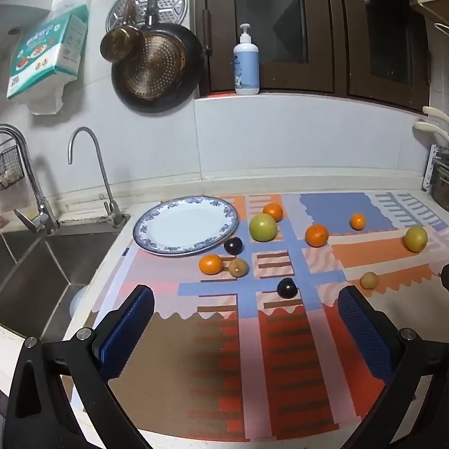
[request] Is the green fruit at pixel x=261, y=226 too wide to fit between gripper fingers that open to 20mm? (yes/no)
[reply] yes
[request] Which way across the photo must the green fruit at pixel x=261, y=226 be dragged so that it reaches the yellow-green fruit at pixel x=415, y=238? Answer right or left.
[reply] right
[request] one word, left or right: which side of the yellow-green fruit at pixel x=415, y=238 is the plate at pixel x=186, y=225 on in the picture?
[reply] left
